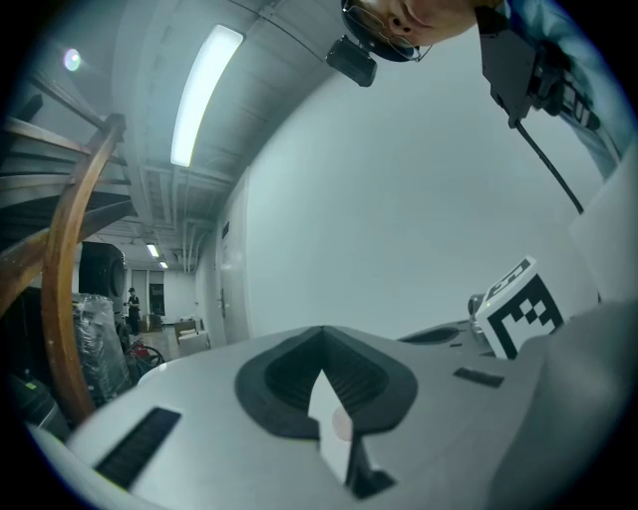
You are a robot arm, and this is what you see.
<question>What is the direct line distance between the surface at <402, 178> and the surface at <268, 128>?</question>
<answer>41.0 in</answer>
<question>Judge whether the surface at <272, 177> lies more than 20 in away from the camera. Write 1 for yes and 0 for no.</question>
<answer>1</answer>
<question>does the camera sit more than 60 in from the surface at <211, 318>
Write 1 for yes and 0 for no.</question>
<answer>1</answer>
<question>Find which of the surface at <187, 258> and the surface at <268, 128> lies farther from the camera.</question>
<answer>The surface at <187, 258></answer>
<question>Distance of the surface at <294, 236> from the lens?</question>
<answer>21.3 in</answer>
<question>Depth difference? the surface at <319, 156> vs. the surface at <402, 178>.</question>
<answer>7.3 in</answer>
